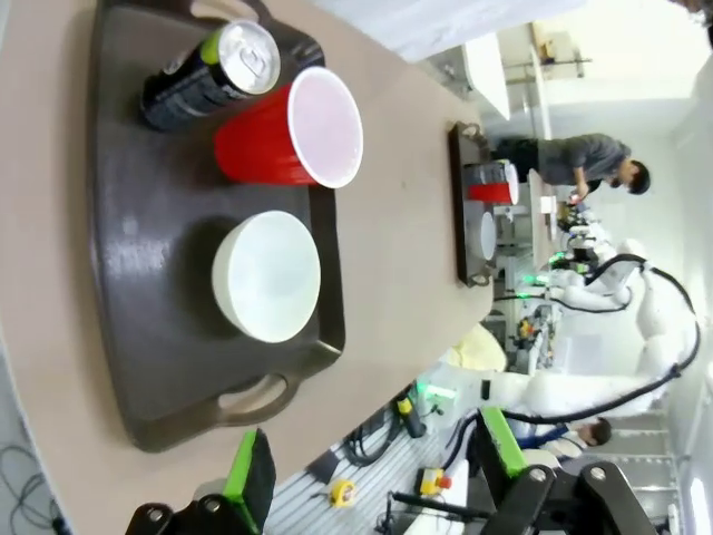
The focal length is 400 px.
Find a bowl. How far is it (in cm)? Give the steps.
Location: (265, 264)
Opposite edges: (266, 212), (266, 341)
Apparent size = 341 - 212 = 129 px
Actual size ~ 10.9 cm
Distance = focal length * actual size / apparent size = 400 * 10.9 / 129 = 33.8 cm
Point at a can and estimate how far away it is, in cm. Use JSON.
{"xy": [234, 66], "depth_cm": 21.6}
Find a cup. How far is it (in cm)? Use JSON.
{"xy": [275, 127], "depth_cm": 27.7}
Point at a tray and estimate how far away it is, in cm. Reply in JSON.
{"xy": [164, 206], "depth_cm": 29.9}
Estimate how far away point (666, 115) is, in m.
3.38
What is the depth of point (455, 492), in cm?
117.8
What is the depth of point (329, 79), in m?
0.30
